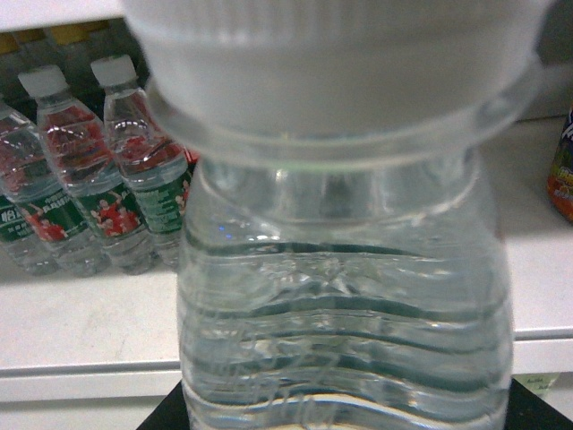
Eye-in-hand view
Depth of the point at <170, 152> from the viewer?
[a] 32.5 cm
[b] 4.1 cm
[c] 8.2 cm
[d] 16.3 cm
[a] 32.5 cm
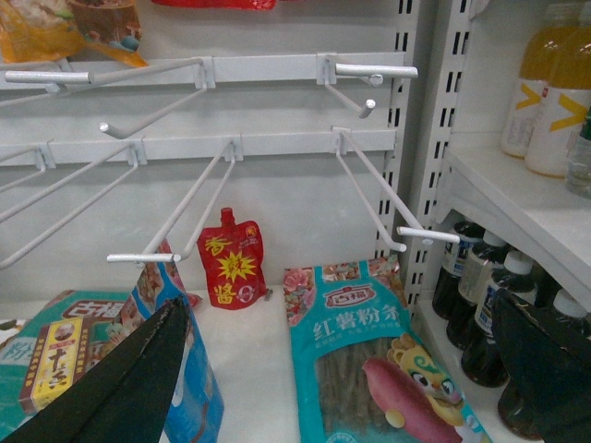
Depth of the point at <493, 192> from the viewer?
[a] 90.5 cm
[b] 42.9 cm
[b] 42.9 cm
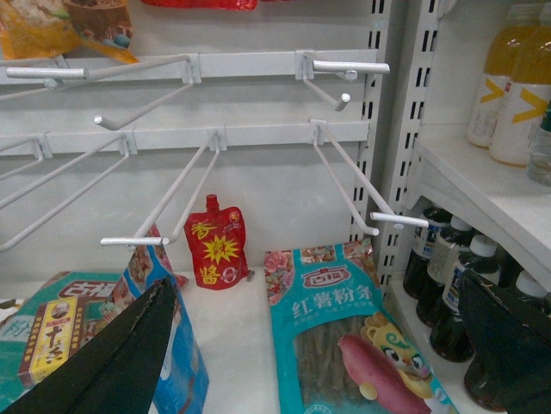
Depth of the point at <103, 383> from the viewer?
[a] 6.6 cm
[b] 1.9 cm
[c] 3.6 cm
[a] 6.6 cm
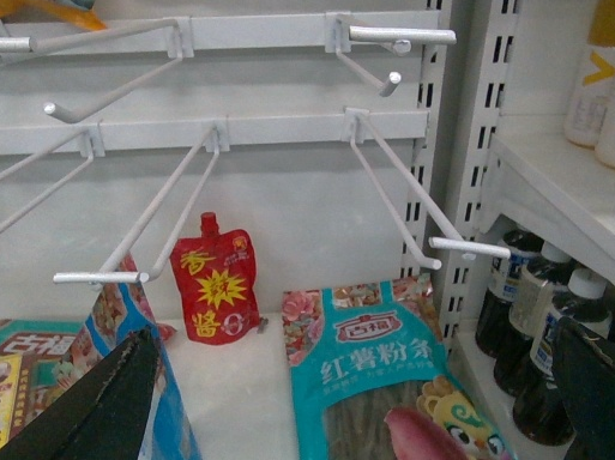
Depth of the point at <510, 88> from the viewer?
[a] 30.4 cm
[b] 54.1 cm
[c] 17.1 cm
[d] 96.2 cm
[b] 54.1 cm
